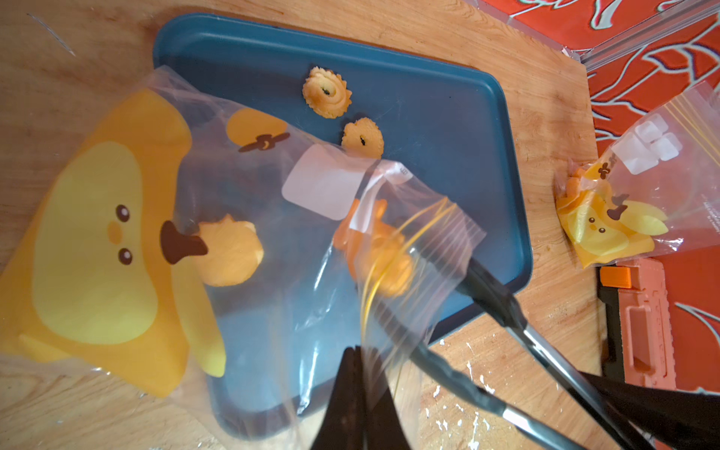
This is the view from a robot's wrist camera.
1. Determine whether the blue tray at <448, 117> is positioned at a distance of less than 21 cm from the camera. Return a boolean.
False
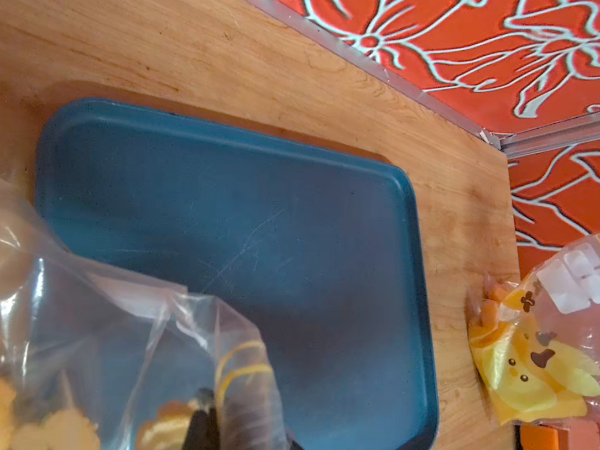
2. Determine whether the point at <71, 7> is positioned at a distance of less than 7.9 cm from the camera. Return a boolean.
False
